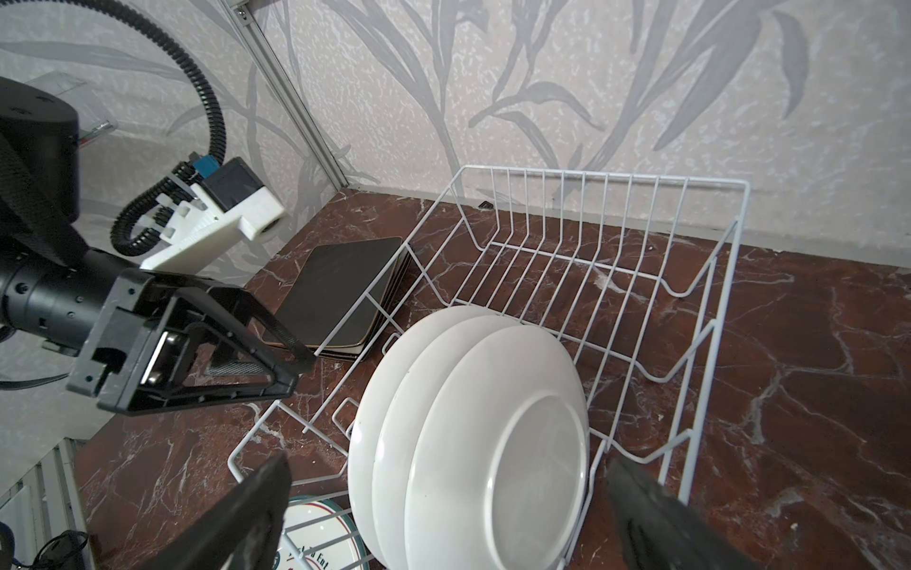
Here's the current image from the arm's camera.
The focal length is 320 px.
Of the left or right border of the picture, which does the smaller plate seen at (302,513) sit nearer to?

left

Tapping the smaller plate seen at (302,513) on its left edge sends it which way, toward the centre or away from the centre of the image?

toward the centre

